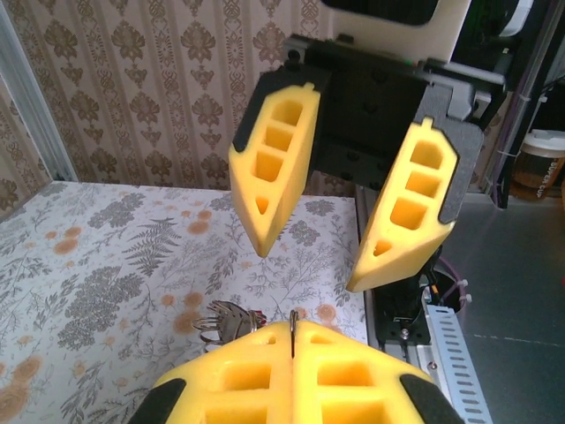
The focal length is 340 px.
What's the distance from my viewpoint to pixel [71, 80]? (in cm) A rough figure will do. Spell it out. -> seventy-three centimetres
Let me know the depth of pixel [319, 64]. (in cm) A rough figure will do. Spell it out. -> fifteen centimetres
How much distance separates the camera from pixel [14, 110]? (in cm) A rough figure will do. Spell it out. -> seventy-four centimetres
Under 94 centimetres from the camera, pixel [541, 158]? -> yes
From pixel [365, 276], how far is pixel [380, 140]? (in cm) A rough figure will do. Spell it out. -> eight centimetres
